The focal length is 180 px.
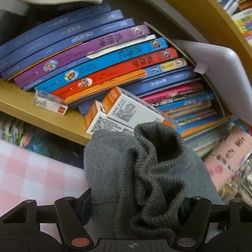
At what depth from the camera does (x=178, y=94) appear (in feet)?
1.108

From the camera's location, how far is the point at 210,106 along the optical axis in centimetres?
38.9

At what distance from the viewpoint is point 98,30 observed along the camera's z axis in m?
0.259

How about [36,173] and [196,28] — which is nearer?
[36,173]

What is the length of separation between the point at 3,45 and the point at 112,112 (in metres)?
0.214

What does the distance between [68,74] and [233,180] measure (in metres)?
0.571

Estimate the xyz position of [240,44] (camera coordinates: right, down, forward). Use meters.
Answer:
(0.198, -0.152, 0.249)

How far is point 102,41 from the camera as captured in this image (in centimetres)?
26.6

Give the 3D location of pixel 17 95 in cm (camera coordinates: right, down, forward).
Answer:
(-16.6, -5.0, 23.8)

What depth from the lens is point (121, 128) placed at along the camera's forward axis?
28.0 cm

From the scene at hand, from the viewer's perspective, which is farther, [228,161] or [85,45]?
[228,161]

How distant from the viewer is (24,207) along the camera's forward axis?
0.077 meters

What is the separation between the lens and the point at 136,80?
1.025 feet

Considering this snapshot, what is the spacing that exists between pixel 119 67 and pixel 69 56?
0.086 metres

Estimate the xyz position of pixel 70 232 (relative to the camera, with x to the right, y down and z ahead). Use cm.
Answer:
(-2.3, 4.1, 6.0)

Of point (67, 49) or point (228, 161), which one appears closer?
point (67, 49)

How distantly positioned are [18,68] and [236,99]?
39.3 cm

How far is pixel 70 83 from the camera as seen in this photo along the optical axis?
0.282m

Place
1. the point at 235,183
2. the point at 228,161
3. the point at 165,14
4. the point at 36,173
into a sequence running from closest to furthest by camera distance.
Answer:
the point at 36,173
the point at 165,14
the point at 228,161
the point at 235,183

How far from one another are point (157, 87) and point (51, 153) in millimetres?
228

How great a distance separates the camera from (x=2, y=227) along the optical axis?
2.12 inches

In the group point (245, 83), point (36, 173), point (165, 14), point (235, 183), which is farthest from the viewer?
point (235, 183)

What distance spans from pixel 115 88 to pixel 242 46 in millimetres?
241
